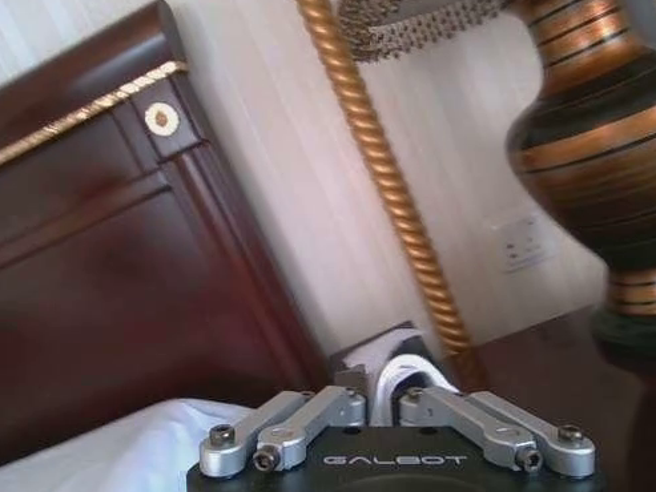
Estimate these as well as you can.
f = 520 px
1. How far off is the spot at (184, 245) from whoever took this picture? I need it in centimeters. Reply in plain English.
Around 75.2 cm.
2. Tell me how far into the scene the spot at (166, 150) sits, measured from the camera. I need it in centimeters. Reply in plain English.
Roughly 70.4 cm from the viewpoint.
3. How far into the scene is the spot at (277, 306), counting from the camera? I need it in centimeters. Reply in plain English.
I'd estimate 78.1 cm.
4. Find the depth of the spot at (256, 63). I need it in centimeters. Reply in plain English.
Approximately 77.9 cm.
